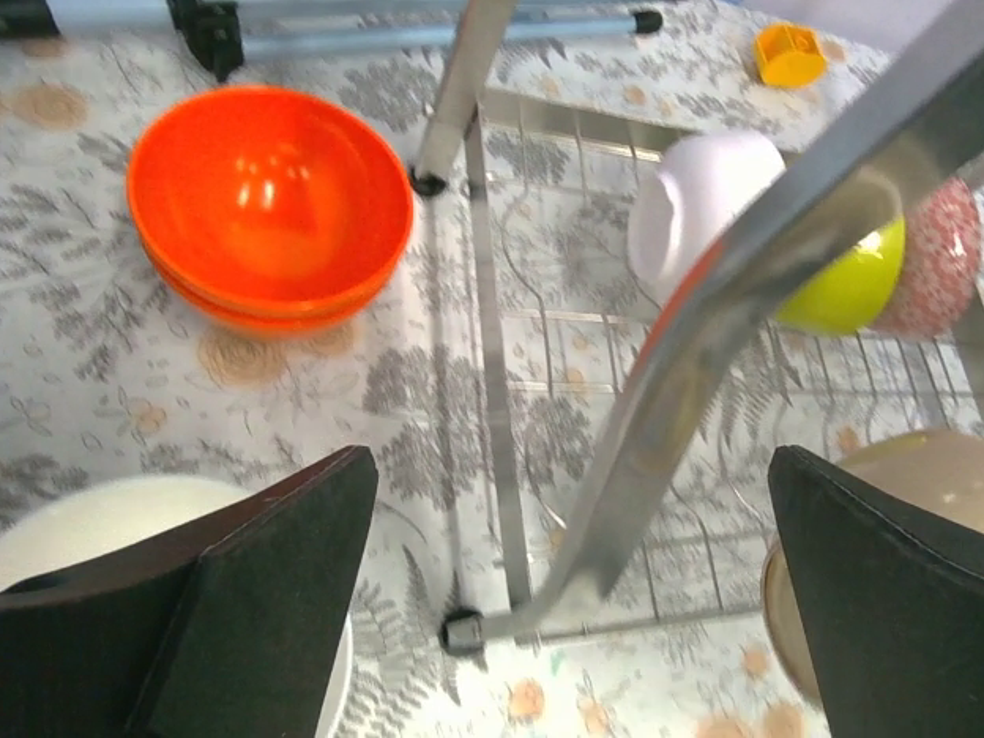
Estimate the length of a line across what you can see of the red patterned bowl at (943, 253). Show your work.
Physical size ≈ 9.1 cm
Opposite edges: (913, 338), (965, 185)
Apparent size = sqrt((965 - 913)^2 + (338 - 185)^2) = 162 px
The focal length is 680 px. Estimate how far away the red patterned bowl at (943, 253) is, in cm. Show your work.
Depth = focal length * physical size / apparent size = 680 * 9.1 / 162 = 38.2 cm
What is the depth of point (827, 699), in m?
0.116
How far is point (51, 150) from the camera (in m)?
0.331
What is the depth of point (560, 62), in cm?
50.3
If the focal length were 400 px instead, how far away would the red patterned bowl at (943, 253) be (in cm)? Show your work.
Depth = focal length * physical size / apparent size = 400 * 9.1 / 162 = 22.5 cm
